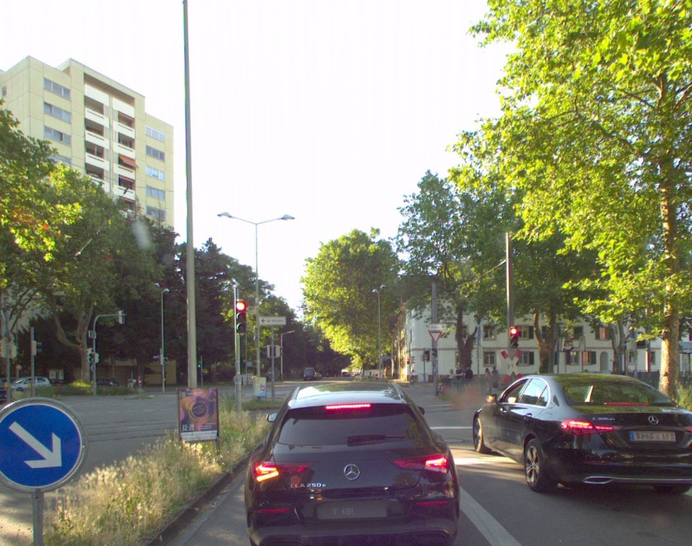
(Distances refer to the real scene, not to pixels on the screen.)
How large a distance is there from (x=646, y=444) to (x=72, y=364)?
57.2m

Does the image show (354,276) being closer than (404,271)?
No

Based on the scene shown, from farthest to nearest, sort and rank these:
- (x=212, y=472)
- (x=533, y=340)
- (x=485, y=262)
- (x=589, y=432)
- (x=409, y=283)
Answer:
(x=533, y=340)
(x=409, y=283)
(x=485, y=262)
(x=212, y=472)
(x=589, y=432)

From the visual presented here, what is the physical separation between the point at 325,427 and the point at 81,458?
5.96ft

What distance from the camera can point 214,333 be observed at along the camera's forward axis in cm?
5766

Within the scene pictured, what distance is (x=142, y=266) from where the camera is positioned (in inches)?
1693

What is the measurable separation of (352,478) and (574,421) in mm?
3222

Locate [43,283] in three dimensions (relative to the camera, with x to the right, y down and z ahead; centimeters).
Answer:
(-2161, 87, 3672)

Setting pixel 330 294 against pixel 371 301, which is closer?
pixel 330 294

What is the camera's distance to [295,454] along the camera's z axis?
355 cm

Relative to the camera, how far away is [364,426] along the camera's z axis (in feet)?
12.6

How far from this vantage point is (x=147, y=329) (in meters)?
53.7

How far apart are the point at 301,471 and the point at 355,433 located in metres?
0.49

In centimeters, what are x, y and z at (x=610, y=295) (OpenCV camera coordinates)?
(740, 67, 1450)

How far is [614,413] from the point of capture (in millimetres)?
5216

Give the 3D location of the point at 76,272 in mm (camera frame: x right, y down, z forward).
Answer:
(-19425, 47, 37179)

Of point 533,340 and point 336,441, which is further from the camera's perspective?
point 533,340

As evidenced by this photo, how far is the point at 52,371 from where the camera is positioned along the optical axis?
5288 centimetres

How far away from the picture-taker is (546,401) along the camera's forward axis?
6.21 m

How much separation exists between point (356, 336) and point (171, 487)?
5787 cm

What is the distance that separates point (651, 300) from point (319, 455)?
14297mm

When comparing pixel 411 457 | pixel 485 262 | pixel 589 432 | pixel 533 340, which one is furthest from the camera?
pixel 533 340

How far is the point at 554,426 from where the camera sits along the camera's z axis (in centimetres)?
541
